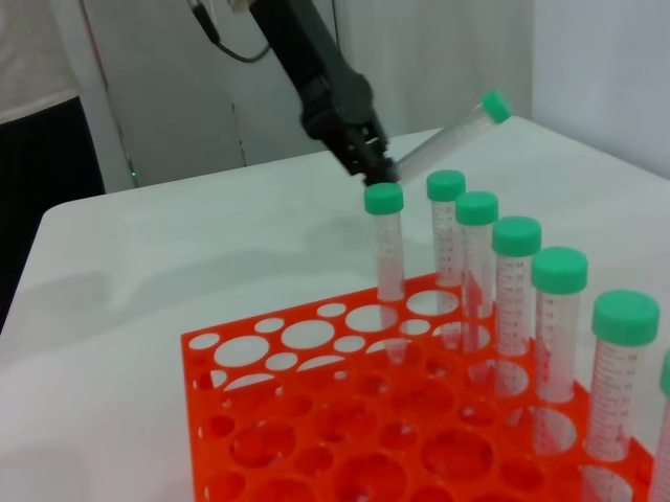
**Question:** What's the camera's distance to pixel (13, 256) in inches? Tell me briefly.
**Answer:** The camera is 42.2 inches from pixel (13, 256).

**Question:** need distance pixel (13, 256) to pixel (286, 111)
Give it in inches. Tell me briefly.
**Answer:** Roughly 44.8 inches.

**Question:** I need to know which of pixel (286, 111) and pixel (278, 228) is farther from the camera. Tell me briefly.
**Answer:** Pixel (286, 111) is more distant.

